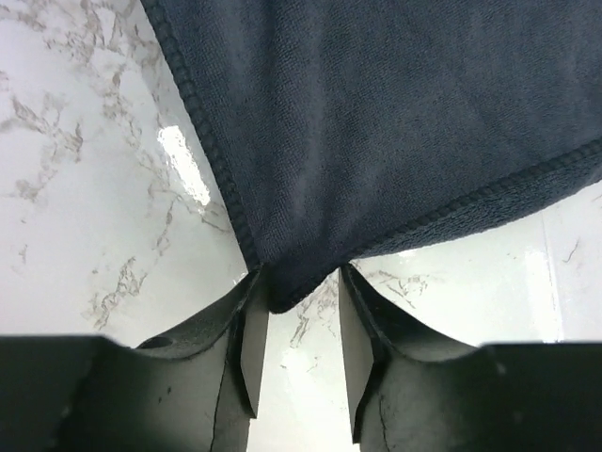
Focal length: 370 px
Of point (71, 195) and point (332, 398), the more remote from the camera is point (332, 398).
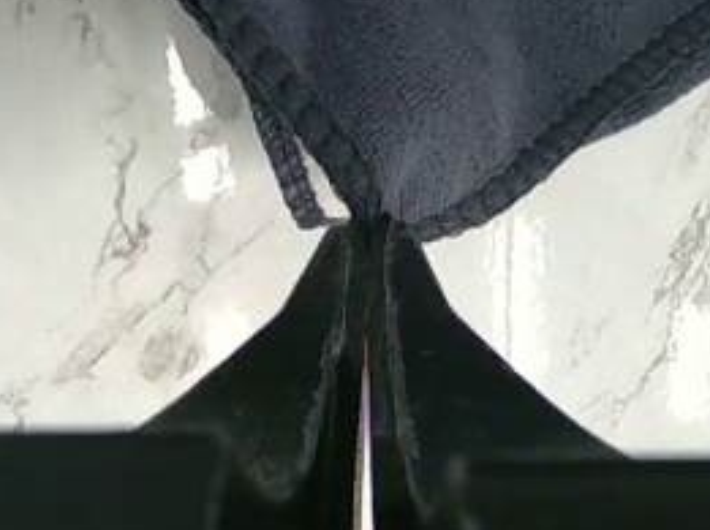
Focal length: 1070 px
Of point (129, 411) and point (286, 28), the more remote from the camera is point (129, 411).
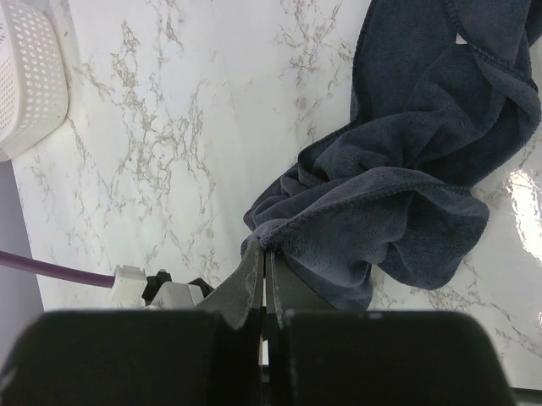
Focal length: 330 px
Of point (402, 91) and point (436, 184), the more remote from the camera is point (402, 91).
